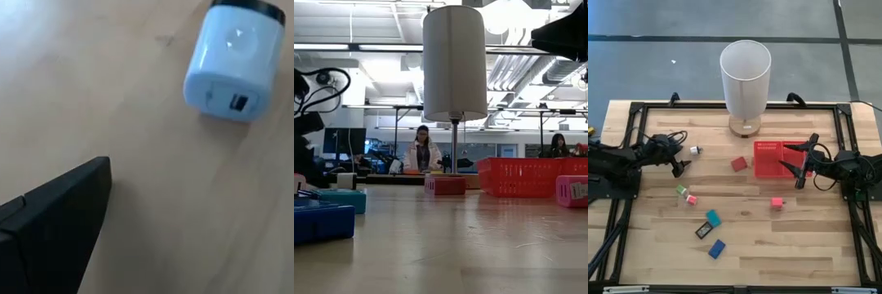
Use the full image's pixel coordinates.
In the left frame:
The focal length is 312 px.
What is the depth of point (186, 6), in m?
0.15
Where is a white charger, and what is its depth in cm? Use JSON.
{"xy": [236, 57], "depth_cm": 10.5}
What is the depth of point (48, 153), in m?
0.12
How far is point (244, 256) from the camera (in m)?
0.11
